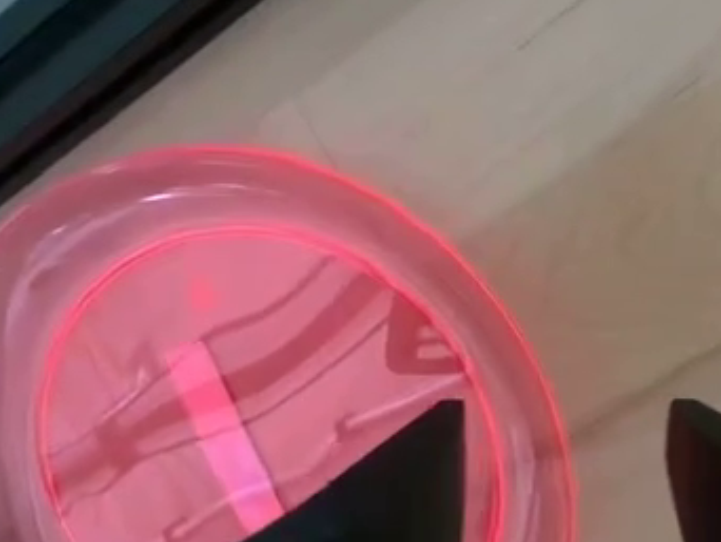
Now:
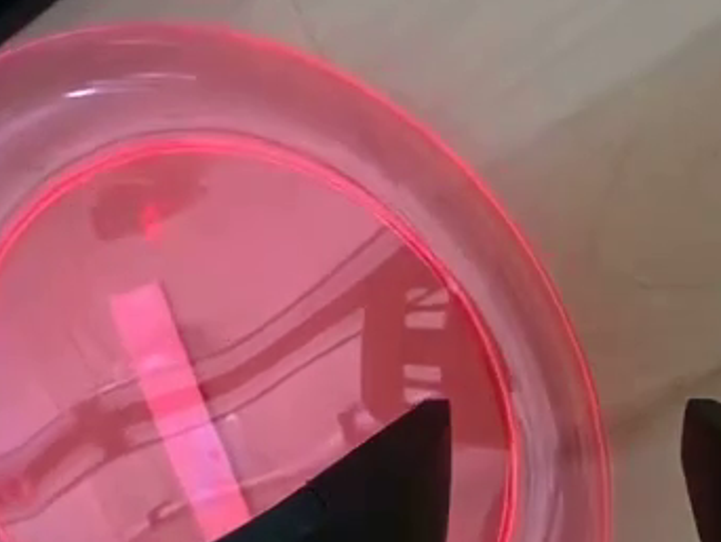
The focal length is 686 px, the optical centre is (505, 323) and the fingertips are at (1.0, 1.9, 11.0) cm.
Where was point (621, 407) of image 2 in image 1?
[578, 418]
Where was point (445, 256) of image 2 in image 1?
[432, 307]
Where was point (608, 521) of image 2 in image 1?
[575, 509]
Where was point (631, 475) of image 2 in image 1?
[589, 472]
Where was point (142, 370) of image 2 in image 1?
[187, 398]
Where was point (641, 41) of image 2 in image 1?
[580, 137]
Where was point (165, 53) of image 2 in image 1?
[201, 167]
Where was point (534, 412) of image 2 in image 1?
[510, 425]
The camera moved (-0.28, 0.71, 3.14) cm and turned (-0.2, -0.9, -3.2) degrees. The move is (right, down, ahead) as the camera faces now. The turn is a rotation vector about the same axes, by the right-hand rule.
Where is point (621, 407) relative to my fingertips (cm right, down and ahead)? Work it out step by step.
Same point in image 1: (578, 418)
Lens distortion: small
Without the rotation = (578, 418) rotated by (0.2, 0.9, 3.2) degrees = (584, 420)
Disparity in x = 584 - 621 = -37 px
Pixels from centre = 584 - 505 = 79 px
Depth = (focal length * move right - pixels from centre * move ahead) / disparity = (686 * (-0.28) - 79 * 3.14) / (-37) = (-192.08 - 248.06) / (-37) = -440.14 / (-37) = 11.9 cm
Right of the camera = (x - centre x) * depth / focal length = (621 - 505) * 11.9 / 686 = 2.0 cm
Down from the camera = (y - centre y) * depth / focal length = (407 - 323) * 11.9 / 686 = 1.5 cm
From the fingertips = (right, down, depth) - fingertips = (2.0, 1.5, 11.9) - (1.0, 1.9, 11.0) = (1.0, -0.4, 0.9) cm
Between the fingers? maybe
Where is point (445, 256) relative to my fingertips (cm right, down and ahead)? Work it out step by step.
Same point in image 1: (432, 307)
Lens distortion: small
Without the rotation = (432, 307) rotated by (0.2, 0.9, 3.2) degrees = (444, 301)
Disparity in y = 301 - 256 = 45 px
Pixels from centre = 301 - 323 = -22 px
Depth = (focal length * move down - pixels from centre * move ahead) / disparity = (686 * 0.71 - (-22) * 3.14) / 45 = (487.06 - (-69.08)) / 45 = 556.14 / 45 = 12.4 cm
Right of the camera = (x - centre x) * depth / focal length = (445 - 505) * 12.4 / 686 = -1.1 cm
Down from the camera = (y - centre y) * depth / focal length = (256 - 323) * 12.4 / 686 = -1.2 cm
From the fingertips = (right, down, depth) - fingertips = (-1.1, -1.2, 12.4) - (1.0, 1.9, 11.0) = (-2.1, -3.1, 1.4) cm
Between the fingers? no
